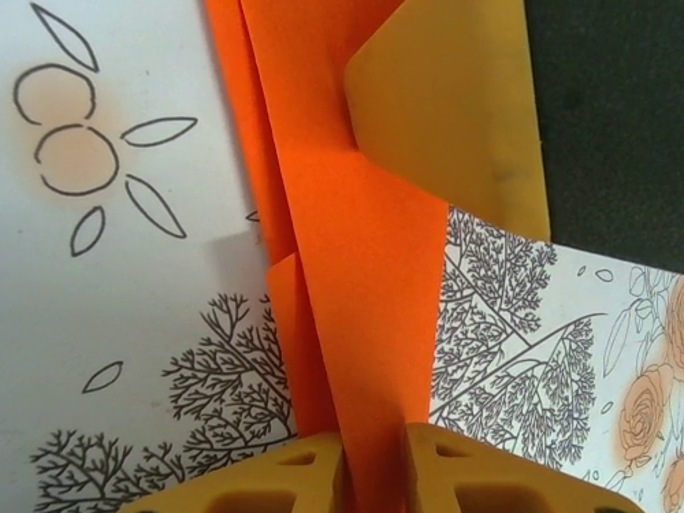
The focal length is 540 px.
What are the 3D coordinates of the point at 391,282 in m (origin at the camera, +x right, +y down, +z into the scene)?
(0.009, 0.005, 0.095)

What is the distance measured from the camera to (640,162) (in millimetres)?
54

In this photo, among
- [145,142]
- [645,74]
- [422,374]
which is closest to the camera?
[645,74]

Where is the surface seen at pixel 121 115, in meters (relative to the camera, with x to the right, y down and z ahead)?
(-0.029, -0.019, 0.072)

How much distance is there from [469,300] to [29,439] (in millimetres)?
80

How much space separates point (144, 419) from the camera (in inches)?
3.02

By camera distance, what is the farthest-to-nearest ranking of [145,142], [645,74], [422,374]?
1. [422,374]
2. [145,142]
3. [645,74]

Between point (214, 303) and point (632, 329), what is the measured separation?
4.98 inches

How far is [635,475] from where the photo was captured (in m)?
0.159

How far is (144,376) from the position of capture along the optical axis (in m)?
0.076

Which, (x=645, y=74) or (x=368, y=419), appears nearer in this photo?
(x=645, y=74)

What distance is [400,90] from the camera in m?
0.073

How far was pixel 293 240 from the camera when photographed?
0.087 m

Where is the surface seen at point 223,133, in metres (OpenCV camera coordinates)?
(-0.017, -0.018, 0.080)

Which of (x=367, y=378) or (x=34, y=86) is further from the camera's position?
(x=367, y=378)

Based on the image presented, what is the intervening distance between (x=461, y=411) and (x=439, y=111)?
70mm

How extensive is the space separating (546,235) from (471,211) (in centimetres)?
1.0

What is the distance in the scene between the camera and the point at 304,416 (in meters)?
0.089

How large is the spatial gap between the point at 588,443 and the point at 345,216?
0.103 metres

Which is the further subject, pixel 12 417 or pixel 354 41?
pixel 354 41

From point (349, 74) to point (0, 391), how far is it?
6.4cm

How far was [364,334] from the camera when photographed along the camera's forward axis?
9.1cm

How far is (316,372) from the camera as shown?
0.090 meters
